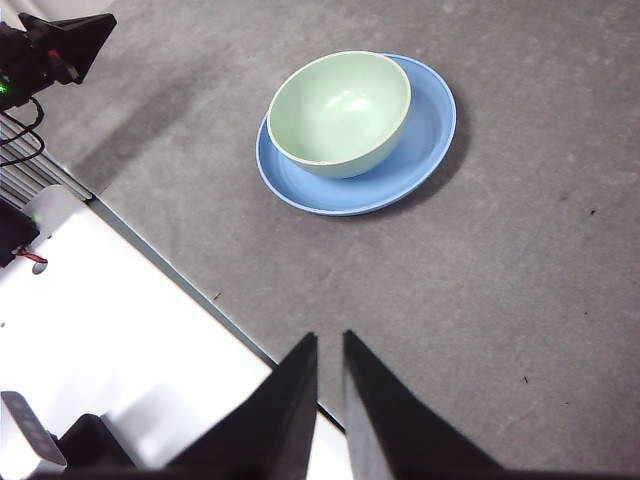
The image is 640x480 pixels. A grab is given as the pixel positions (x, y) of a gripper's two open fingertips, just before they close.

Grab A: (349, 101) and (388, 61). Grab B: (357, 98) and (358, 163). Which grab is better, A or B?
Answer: A

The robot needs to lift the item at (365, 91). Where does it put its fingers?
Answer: [[358, 149], [360, 199]]

